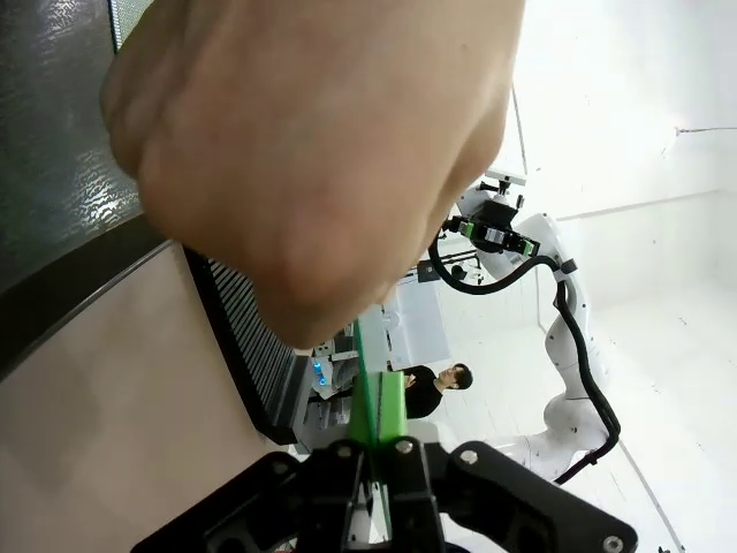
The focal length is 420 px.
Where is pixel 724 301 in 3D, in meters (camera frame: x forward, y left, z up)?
(3.899, -4.522, -0.238)

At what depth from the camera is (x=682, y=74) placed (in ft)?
11.272

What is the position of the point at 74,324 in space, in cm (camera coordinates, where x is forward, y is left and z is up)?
(23.4, 20.0, -2.9)

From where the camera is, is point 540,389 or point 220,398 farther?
point 540,389

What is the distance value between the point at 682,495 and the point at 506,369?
7.792 ft

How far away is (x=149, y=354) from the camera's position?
318 mm

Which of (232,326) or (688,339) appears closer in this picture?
(232,326)

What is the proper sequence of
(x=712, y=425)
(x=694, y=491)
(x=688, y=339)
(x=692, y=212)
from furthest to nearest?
(x=692, y=212) → (x=688, y=339) → (x=712, y=425) → (x=694, y=491)

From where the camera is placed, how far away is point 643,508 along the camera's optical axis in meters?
2.221

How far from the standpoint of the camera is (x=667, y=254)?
4.359 m

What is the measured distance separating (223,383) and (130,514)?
21.7cm

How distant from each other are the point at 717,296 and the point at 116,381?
602.8cm

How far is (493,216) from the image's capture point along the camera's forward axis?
700mm

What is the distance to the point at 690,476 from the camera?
2.249m

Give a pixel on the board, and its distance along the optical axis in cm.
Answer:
[371,386], 13.4 cm

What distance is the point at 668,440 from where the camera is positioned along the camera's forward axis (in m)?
2.642

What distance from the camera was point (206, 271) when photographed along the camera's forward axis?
430 mm

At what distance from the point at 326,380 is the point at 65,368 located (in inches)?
102.73
